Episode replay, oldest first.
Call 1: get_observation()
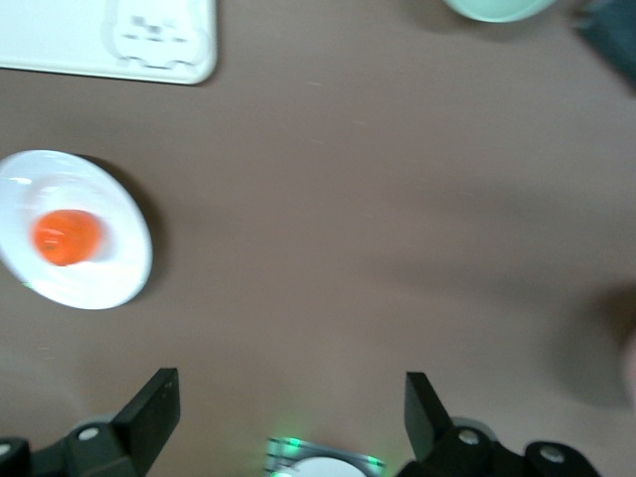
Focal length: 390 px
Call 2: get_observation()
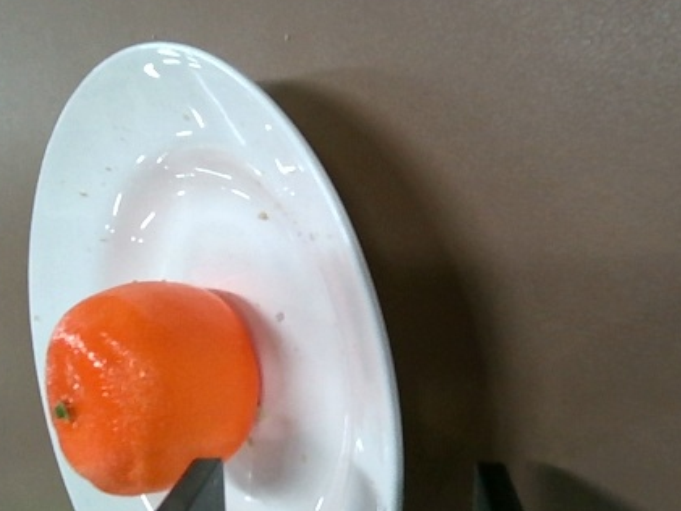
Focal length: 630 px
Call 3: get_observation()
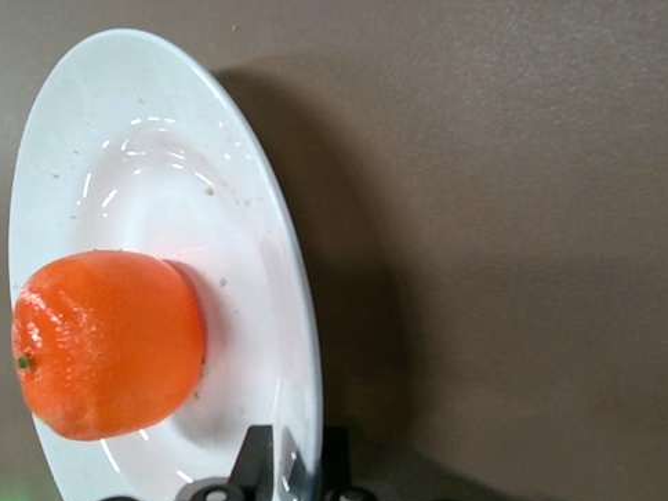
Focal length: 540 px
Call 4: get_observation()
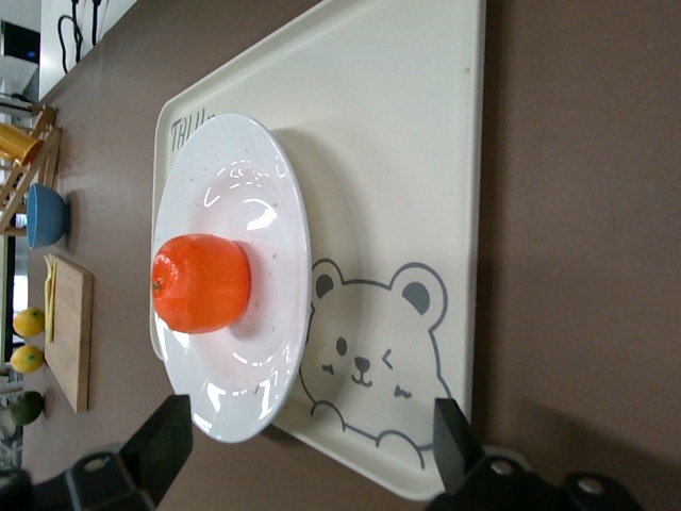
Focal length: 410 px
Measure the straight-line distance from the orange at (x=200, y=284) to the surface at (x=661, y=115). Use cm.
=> 25.5 cm
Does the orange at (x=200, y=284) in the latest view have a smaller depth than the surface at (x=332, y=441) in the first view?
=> yes
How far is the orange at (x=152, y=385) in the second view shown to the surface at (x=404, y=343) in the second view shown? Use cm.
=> 7.8 cm
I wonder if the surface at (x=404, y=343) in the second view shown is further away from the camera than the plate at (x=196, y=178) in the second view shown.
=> no
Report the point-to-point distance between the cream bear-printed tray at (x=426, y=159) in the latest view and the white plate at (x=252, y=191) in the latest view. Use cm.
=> 14.9 cm
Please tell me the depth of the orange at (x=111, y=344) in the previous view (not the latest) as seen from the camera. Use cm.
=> 17.6 cm
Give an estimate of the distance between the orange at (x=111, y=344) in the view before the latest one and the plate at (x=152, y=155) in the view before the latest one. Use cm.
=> 8.2 cm
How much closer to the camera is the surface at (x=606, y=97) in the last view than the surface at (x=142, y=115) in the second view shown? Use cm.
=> 8.2 cm
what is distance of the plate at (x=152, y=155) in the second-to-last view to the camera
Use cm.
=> 21.8 cm
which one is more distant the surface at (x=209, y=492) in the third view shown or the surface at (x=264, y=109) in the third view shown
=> the surface at (x=264, y=109) in the third view shown
